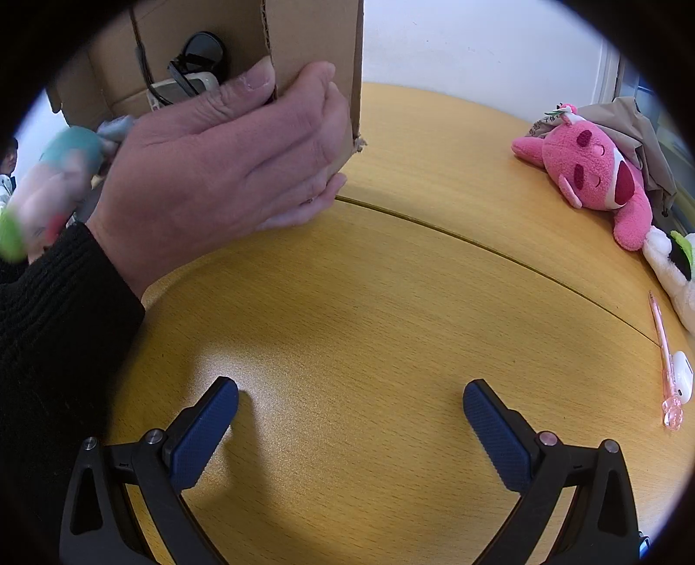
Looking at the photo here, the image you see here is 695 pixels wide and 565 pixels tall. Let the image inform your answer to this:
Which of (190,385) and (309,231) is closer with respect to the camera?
(190,385)

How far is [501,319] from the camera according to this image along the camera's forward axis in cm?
13.6

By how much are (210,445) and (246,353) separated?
2.19 inches

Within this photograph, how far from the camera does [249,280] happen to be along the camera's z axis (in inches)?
6.08

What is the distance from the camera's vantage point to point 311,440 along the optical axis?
102mm

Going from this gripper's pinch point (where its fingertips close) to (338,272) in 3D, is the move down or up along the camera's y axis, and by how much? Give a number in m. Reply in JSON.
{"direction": "up", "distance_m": 0.053}

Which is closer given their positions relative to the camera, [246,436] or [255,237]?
[246,436]

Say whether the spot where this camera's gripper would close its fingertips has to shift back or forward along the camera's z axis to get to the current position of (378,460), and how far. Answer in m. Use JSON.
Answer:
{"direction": "back", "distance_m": 0.032}

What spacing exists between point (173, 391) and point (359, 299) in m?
0.113

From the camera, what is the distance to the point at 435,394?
0.370ft

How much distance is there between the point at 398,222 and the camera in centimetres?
18.7

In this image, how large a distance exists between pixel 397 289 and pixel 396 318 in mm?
20

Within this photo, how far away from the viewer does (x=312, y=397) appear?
0.113m

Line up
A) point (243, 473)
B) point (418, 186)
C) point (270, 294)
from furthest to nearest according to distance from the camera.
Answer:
point (418, 186) → point (270, 294) → point (243, 473)

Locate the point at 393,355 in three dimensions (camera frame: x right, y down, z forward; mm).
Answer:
(21, 26, 125)

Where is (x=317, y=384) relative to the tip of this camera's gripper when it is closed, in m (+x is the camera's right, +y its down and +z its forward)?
(-0.015, 0.001, -0.012)

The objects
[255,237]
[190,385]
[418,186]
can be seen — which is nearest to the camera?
[190,385]

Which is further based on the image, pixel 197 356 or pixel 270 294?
pixel 270 294

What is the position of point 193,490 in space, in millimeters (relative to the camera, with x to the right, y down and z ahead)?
(-71, 86, 83)

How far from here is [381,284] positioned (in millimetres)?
151

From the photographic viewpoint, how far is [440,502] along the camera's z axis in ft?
0.275

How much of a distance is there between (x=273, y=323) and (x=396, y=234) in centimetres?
10.0

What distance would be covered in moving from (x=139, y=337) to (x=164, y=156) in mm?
116

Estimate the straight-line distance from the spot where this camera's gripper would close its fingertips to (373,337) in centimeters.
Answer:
2.2

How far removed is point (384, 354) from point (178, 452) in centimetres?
9.7

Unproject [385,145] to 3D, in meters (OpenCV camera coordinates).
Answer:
(0.043, -0.185, 0.279)

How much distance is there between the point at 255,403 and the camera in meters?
0.111
